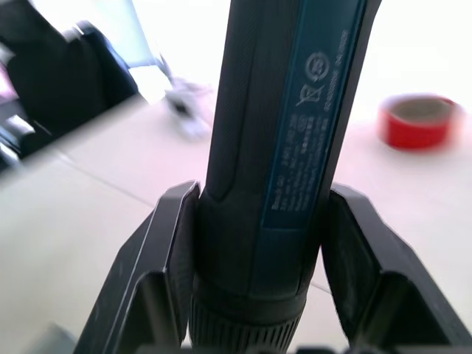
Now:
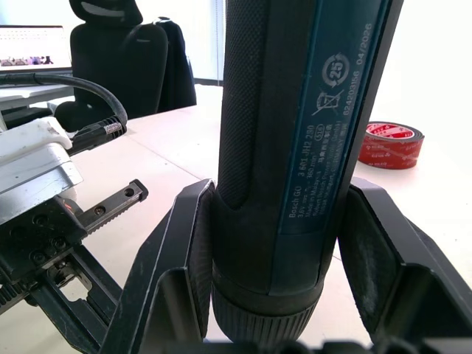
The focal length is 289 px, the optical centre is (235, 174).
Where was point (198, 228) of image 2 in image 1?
on the gripper
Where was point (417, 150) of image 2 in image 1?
hidden
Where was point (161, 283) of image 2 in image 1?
on the gripper
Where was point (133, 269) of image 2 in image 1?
on the gripper
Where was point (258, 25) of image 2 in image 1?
on the gripper
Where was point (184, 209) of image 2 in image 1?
on the gripper
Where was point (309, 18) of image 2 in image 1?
on the gripper
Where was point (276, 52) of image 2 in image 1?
on the gripper
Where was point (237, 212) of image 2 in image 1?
on the gripper
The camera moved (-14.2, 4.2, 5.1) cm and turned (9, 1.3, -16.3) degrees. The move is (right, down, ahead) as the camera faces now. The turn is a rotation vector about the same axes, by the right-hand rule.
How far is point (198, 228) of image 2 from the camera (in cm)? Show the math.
Match in image 1: it moves with the camera, so can't triangulate
Depth ≈ 7.0 cm
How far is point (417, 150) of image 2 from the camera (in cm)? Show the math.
Match in image 1: hidden, so can't triangulate
Depth ≈ 45.0 cm
